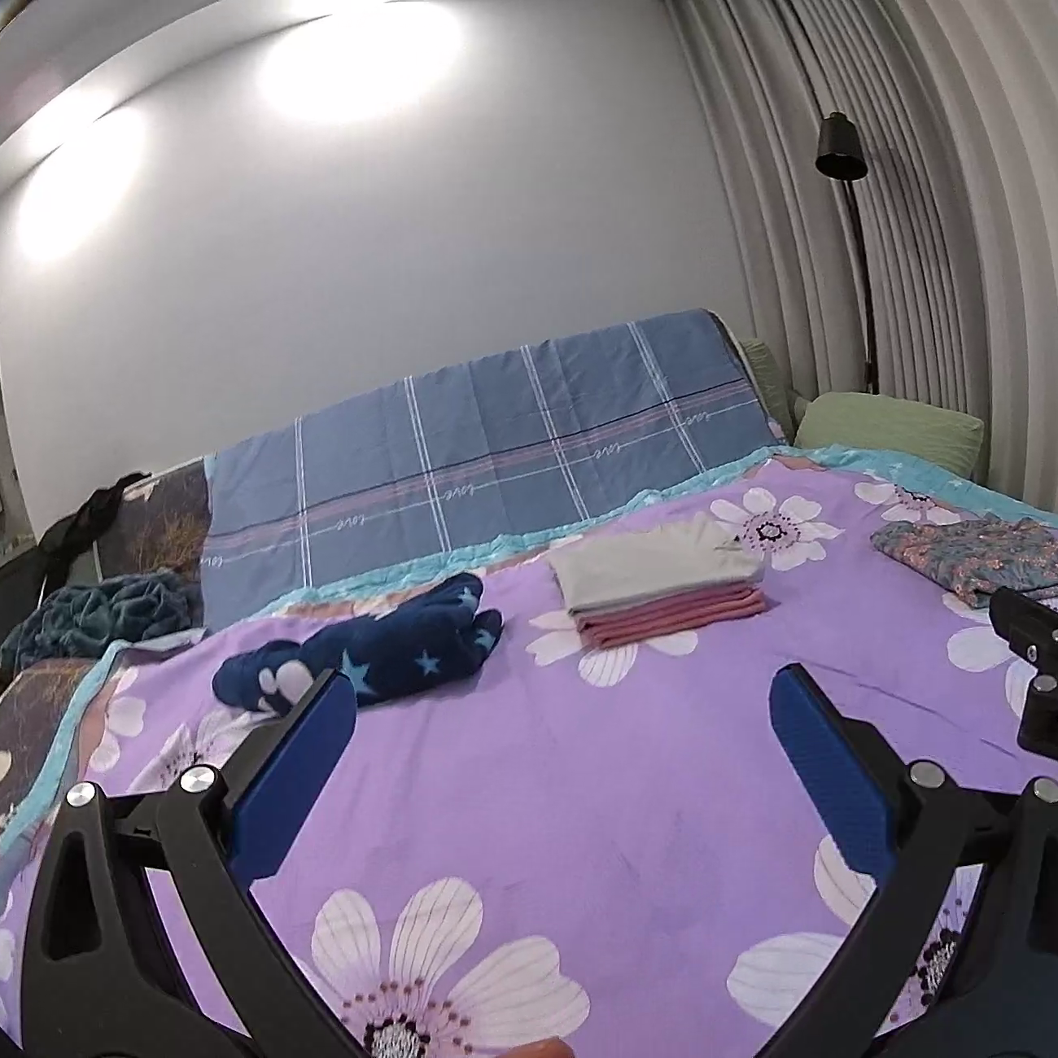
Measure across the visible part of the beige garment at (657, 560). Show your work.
Real span ≈ 22.7 cm
Endpoints: (557, 580), (740, 545)
Apparent span = √((740 − 557)² + (580 − 545)²) = 186 px
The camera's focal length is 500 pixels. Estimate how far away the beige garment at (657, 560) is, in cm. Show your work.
Depth = focal length × real span ÷ apparent span = 500 × 22.7 ÷ 186 = 61.0 cm
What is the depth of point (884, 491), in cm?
76.3
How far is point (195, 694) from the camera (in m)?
0.592
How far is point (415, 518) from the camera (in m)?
1.058
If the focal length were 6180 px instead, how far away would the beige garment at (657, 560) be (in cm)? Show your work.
Depth = focal length × real span ÷ apparent span = 6180 × 22.7 ÷ 186 = 754.2 cm
